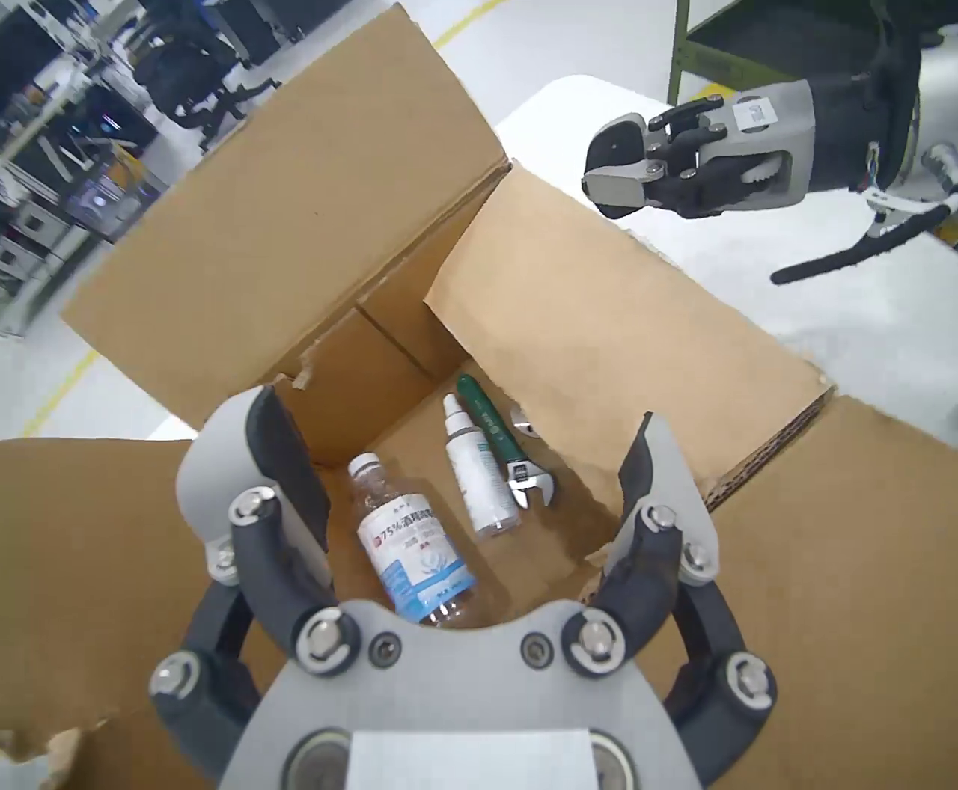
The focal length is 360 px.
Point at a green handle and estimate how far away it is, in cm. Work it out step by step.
Pixel: (477, 402)
Endpoints: (459, 376), (516, 460)
Span in pixels = sqrt((516 - 459)^2 + (460 - 376)^2) = 102 px
Real span ≈ 9.9 cm
Distance from the camera = focal length * real span / span in pixels = 360 * 9.9 / 102 = 34.9 cm
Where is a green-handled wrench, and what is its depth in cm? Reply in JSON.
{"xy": [527, 476], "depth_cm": 31.1}
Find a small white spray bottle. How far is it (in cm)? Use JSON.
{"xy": [490, 503], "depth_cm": 30.1}
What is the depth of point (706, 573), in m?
0.077
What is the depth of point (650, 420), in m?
0.111
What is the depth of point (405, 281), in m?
0.276
